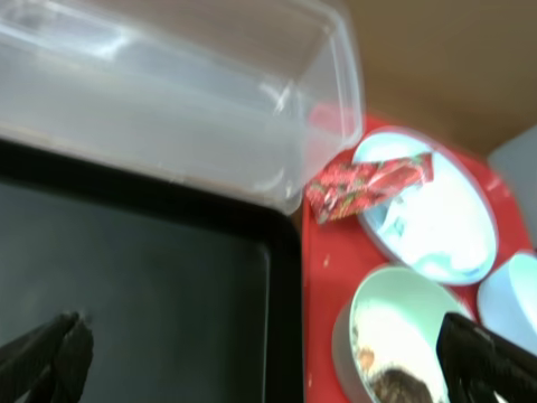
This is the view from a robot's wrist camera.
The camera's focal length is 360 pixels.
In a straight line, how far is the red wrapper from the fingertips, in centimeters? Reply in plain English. Looks like 25.5 cm.
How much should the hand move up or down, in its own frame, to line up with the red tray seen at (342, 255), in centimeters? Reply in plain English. In gripper coordinates, the vertical correction needed to align with the red tray seen at (342, 255) is 11.5 cm down.
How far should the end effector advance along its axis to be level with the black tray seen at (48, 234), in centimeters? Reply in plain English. The black tray seen at (48, 234) is 13.8 cm ahead.
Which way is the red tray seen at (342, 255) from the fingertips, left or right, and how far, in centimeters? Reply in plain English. About 7.1 cm to the right.
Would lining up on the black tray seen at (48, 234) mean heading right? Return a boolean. False
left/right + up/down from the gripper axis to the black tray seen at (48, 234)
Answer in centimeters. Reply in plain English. To center the black tray seen at (48, 234) on the tool axis, the gripper moves 14.5 cm to the left and 5.4 cm down.
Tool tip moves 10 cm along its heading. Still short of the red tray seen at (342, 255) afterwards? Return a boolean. True
